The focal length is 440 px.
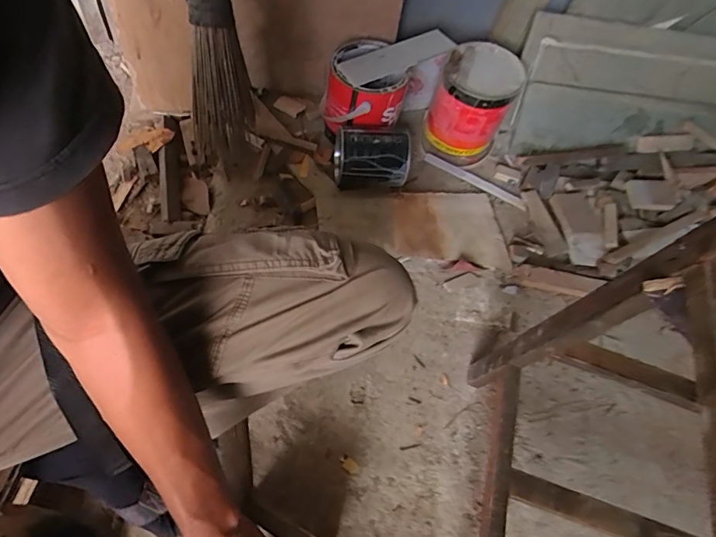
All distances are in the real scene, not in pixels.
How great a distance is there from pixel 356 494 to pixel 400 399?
0.486 feet

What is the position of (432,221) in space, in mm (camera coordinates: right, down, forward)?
(136, -88, 837)

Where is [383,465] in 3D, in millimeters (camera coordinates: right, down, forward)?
(33, 278, 624)

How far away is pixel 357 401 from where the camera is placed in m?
0.66

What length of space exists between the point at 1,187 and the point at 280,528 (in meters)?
0.44

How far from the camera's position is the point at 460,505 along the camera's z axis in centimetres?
61.4

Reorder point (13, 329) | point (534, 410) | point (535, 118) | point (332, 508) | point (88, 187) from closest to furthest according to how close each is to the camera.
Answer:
point (88, 187), point (13, 329), point (332, 508), point (534, 410), point (535, 118)

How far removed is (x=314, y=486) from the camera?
58.4 centimetres

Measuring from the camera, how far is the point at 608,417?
718 mm

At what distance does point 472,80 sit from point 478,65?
0.03 meters

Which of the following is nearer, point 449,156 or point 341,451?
point 341,451

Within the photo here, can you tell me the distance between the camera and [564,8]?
875 millimetres

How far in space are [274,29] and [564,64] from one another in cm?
56.5

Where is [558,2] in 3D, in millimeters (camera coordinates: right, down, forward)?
(382, -514, 887)

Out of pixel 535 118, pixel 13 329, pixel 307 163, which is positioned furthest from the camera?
pixel 535 118

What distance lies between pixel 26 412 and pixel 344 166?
23.52 inches

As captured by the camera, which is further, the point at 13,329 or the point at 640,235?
the point at 640,235

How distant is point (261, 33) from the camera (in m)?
0.85

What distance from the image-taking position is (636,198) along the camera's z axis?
3.043ft

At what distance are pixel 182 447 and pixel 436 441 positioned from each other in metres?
0.42

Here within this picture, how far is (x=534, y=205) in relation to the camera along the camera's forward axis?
895 mm

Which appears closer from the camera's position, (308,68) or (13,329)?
(13,329)

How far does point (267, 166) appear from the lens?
0.84m
